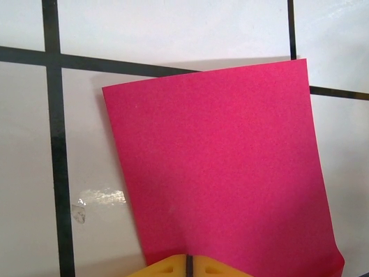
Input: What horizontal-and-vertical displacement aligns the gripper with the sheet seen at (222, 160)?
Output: right by 0.5 inches and up by 1.1 inches
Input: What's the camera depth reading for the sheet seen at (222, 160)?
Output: 4.1 inches
